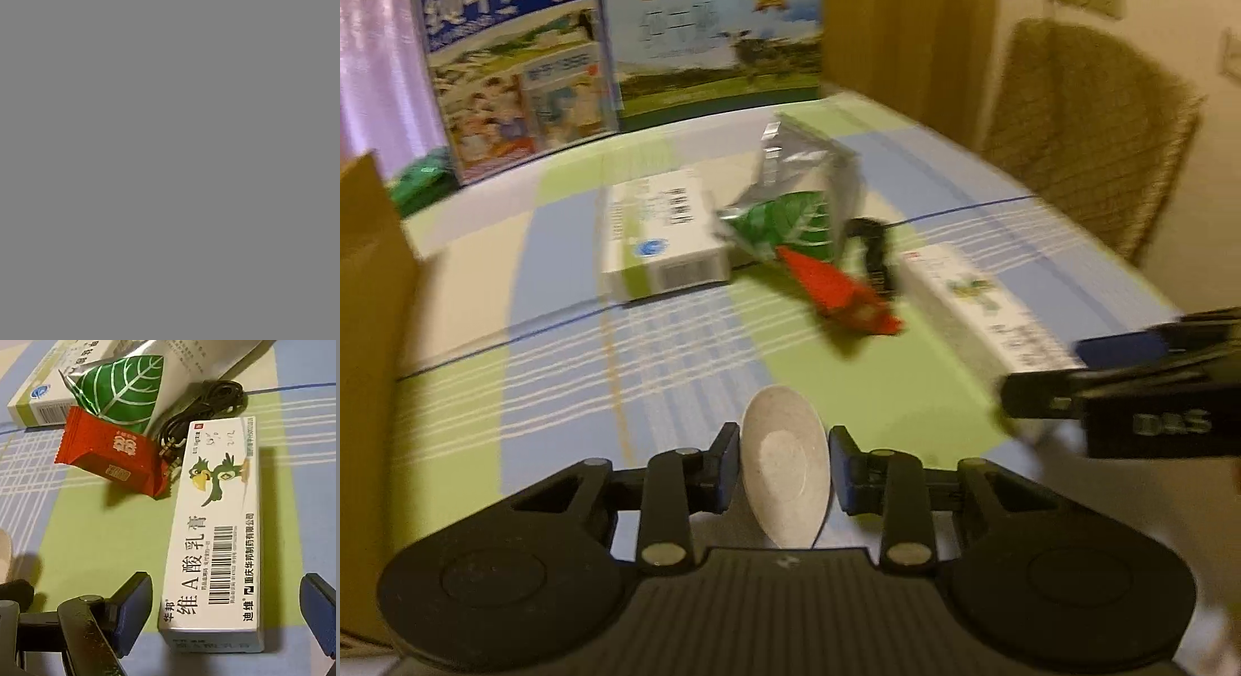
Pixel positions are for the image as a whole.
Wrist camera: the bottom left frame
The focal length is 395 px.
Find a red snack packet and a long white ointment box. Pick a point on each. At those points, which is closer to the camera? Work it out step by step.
Red snack packet: at (114, 454), depth ≈ 21.1 cm
Long white ointment box: at (222, 523), depth ≈ 17.2 cm
Comparison: 17.2 < 21.1
Answer: long white ointment box
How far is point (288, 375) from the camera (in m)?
0.285
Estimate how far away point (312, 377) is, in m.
0.280
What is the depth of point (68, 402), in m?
0.269
